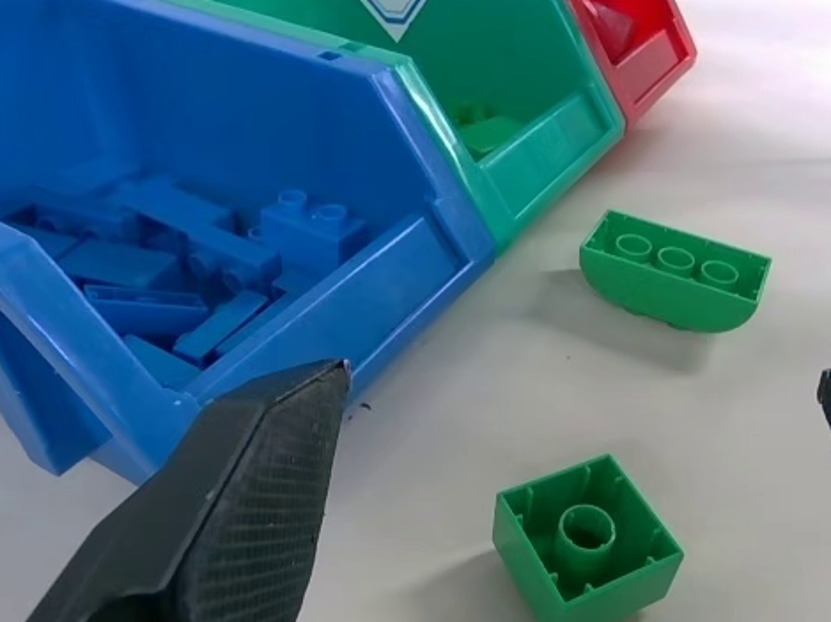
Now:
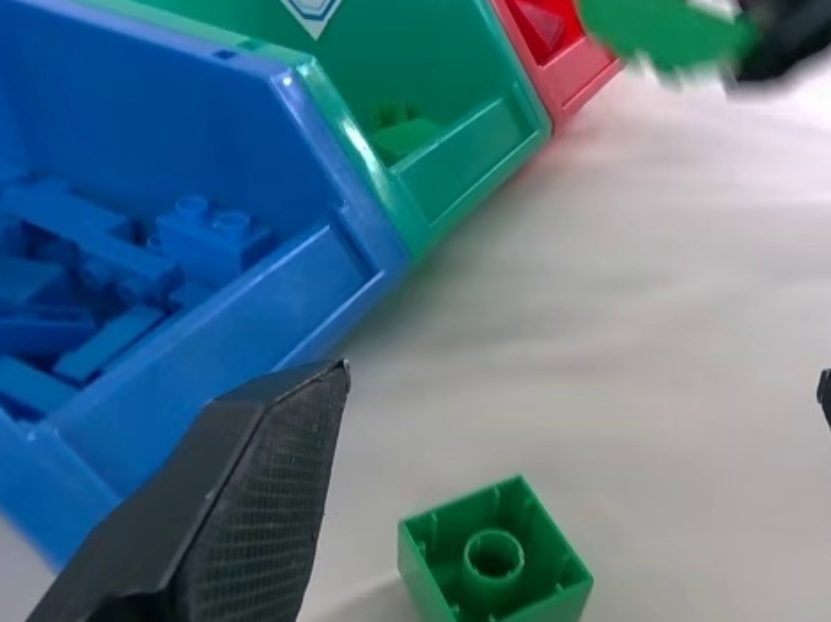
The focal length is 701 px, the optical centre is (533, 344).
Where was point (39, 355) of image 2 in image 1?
[160, 335]
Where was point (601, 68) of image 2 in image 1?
[670, 67]
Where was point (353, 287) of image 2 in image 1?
[446, 276]
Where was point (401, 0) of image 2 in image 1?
[481, 3]
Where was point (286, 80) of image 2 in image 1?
[385, 80]
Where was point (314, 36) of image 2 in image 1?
[396, 39]
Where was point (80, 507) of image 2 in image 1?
hidden
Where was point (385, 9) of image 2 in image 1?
[466, 12]
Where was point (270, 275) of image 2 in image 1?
[373, 262]
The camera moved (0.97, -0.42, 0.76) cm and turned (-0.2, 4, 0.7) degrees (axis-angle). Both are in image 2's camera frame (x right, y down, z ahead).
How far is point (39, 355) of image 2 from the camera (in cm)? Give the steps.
Match in image 1: (160, 335)
Lens distortion: small
With the camera's turn undone = (160, 335) rotated by (0.2, -4, -0.7) degrees = (95, 337)
Parallax in x = 95 - 39 = 56 px
Pixels from centre = 95 - 533 = -438 px
Depth = (focal length * move right - pixels from centre * move ahead) / parallax = (701 * 0.97 - (-438) * 0.76) / 56 = (679.97 - (-332.88)) / 56 = 1012.85 / 56 = 18.1 cm
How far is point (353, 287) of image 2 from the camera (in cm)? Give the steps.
Match in image 1: (446, 276)
Lens distortion: small
With the camera's turn undone = (446, 276) rotated by (0.2, -4, -0.7) degrees = (395, 274)
Parallax in x = 395 - 353 = 42 px
Pixels from centre = 395 - 533 = -138 px
Depth = (focal length * move right - pixels from centre * move ahead) / parallax = (701 * 0.97 - (-138) * 0.76) / 42 = (679.97 - (-104.88)) / 42 = 784.85 / 42 = 18.7 cm
